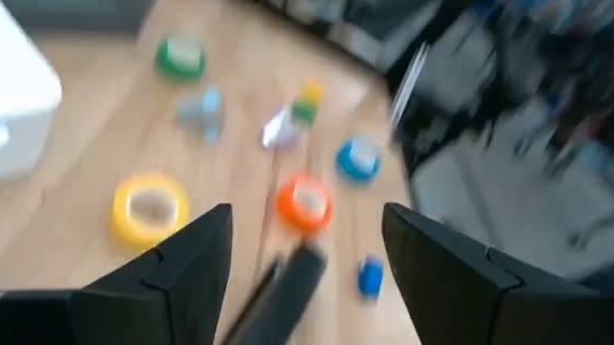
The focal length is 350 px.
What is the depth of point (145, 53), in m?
0.444
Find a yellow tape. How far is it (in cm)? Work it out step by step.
Pixel: (155, 186)
Opposite edges: (115, 229), (178, 187)
Apparent size = √((178 - 115)² + (229 - 187)²) = 76 px
Physical size ≈ 6.2 cm
Distance from the camera = focal length · physical size / apparent size = 350 · 6.2 / 76 = 28.6 cm
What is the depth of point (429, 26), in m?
0.677
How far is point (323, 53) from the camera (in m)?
0.711
